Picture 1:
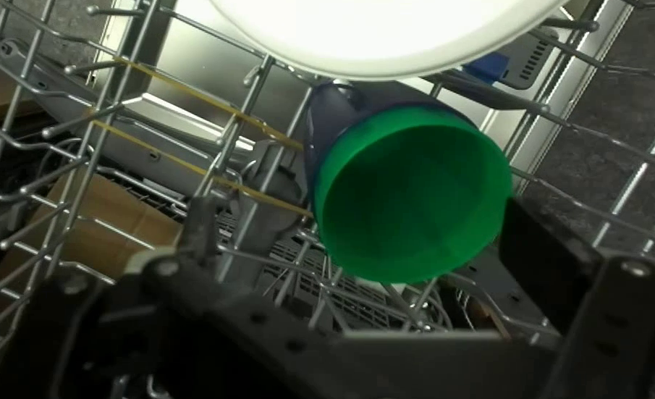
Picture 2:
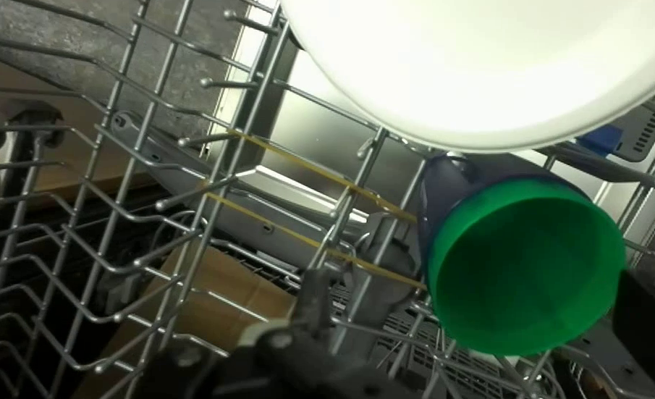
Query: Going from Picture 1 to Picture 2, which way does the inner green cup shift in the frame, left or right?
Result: right
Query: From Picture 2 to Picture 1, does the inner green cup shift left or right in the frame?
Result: left
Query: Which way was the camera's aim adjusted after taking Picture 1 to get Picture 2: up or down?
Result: up
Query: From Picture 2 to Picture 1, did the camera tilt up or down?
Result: down
